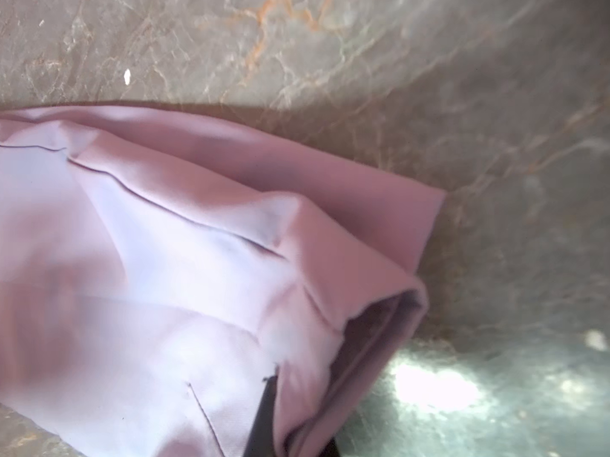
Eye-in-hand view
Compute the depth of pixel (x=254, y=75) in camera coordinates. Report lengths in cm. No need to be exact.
13
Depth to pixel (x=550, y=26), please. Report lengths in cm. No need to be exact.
9
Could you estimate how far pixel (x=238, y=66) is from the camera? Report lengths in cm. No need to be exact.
13
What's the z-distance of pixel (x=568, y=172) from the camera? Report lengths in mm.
92
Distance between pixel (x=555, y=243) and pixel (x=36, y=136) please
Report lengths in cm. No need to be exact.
28
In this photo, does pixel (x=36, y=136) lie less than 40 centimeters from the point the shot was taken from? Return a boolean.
true
